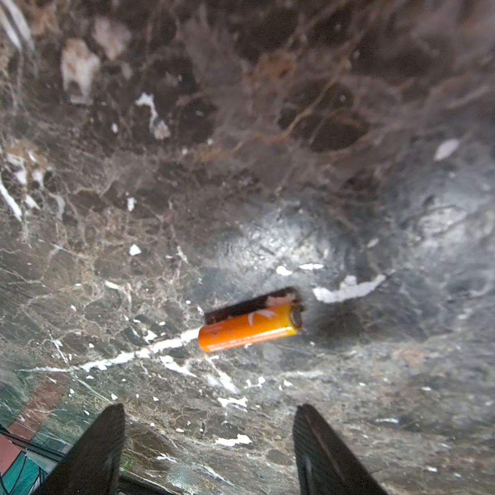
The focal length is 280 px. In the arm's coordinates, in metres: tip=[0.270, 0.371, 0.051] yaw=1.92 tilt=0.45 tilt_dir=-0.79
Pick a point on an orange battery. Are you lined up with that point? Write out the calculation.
Orange battery: pixel (268, 324)
Spot straight below the gripper: (230, 353)
Gap right in the image: about 0.012 m
Gap up in the image: about 0.018 m
Image right, in the arm's axes = (cos(yaw), sin(yaw)) = (cos(1.92), sin(1.92)) = (-0.342, 0.940)
Image up, in the arm's axes = (-sin(yaw), cos(yaw)) = (-0.940, -0.342)
Move = gap right * image right + gap up * image up = 0.012 * (-0.342, 0.940) + 0.018 * (-0.940, -0.342) = (-0.021, 0.005) m
Goal = tip + move = (0.270, 0.371) + (-0.021, 0.005) = (0.249, 0.376) m
Length of the move = sqrt((-0.021)^2 + 0.005^2) = 0.022 m
Lined up (within 0.02 m)? 0.022 >= 0.02, so no
